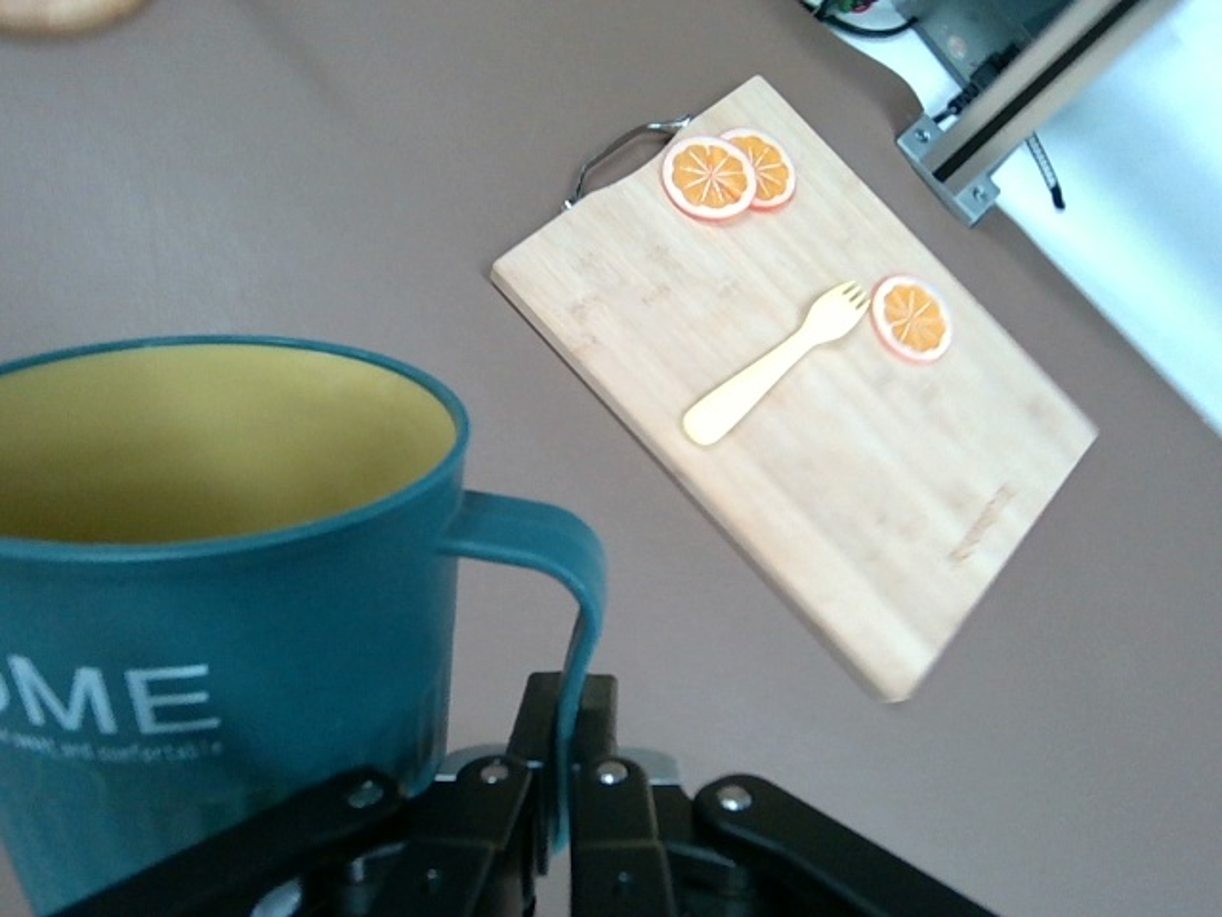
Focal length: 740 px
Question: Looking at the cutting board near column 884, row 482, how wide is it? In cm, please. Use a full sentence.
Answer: The real width of the cutting board near column 884, row 482 is roughly 32 cm.

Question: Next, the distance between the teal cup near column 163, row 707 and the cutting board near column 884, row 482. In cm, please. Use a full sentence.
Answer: The estimated distance from the cutting board near column 884, row 482 to the teal cup near column 163, row 707 is 40 cm.

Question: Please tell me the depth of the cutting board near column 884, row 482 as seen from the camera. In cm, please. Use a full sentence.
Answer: The cutting board near column 884, row 482 lies at roughly 43 cm from the camera.

